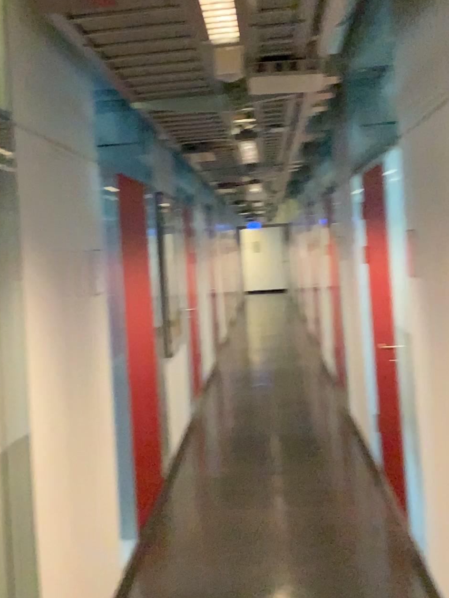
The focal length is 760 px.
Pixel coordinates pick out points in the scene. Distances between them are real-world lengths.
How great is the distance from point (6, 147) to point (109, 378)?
6.23ft

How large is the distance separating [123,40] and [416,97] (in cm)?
113

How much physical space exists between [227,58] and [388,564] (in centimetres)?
272

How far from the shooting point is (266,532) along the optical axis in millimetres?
4470

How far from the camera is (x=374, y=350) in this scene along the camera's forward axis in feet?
14.6

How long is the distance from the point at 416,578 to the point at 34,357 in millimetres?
2207

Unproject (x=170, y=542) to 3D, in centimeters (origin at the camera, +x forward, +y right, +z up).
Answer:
(440, -31, -137)

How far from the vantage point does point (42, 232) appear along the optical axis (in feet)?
9.72

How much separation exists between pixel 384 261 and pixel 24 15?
2.16 meters

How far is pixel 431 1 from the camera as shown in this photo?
253cm

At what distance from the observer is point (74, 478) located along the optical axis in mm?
3226

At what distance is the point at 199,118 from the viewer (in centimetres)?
372

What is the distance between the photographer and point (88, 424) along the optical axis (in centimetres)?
359

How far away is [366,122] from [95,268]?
1550 millimetres

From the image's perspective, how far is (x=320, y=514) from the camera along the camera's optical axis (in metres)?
4.68

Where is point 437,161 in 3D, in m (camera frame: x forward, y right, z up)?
(2.62, 0.74, 0.48)

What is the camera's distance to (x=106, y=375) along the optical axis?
410 cm

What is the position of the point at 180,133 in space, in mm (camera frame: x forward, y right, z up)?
(4196, -242, 930)
